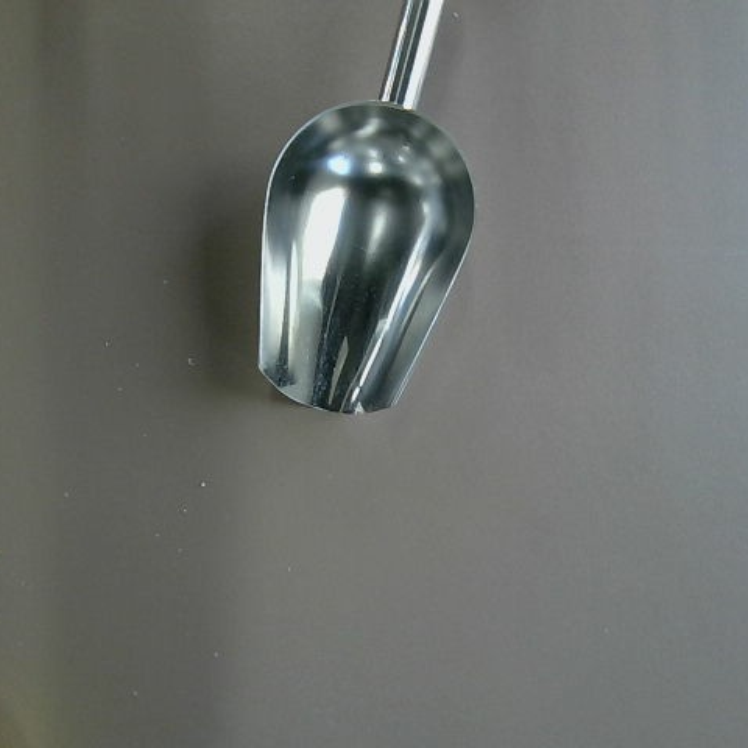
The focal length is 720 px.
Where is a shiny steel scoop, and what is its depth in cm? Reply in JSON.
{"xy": [368, 225], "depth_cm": 34.4}
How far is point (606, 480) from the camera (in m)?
0.362
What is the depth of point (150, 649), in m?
0.363
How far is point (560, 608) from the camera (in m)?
0.361
